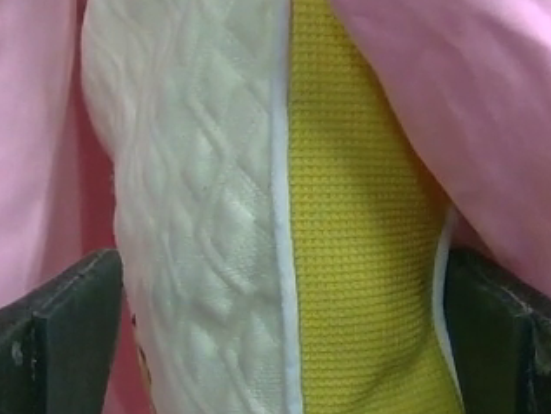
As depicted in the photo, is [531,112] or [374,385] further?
[374,385]

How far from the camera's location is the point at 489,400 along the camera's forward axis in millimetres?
116

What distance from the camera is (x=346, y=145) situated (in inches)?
4.76

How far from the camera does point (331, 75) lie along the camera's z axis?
118mm

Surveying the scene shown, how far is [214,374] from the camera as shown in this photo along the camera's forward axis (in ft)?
0.406

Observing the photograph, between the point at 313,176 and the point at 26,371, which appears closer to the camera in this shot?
the point at 26,371

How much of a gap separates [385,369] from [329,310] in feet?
0.059

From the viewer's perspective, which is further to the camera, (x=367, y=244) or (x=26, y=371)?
(x=367, y=244)

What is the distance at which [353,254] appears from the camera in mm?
122

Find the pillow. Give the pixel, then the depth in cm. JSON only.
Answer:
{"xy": [197, 143], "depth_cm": 12.1}

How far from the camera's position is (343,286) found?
0.121 meters

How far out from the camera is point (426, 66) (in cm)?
11.3

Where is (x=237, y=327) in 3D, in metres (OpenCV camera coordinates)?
(-0.007, 0.021, 0.119)

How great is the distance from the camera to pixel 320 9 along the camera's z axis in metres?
0.116

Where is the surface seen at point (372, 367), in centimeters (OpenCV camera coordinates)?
(1.8, 3.0, 12.6)

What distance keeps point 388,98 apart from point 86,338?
69 millimetres

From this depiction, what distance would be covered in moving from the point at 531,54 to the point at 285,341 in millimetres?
60

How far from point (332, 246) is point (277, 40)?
1.43 inches
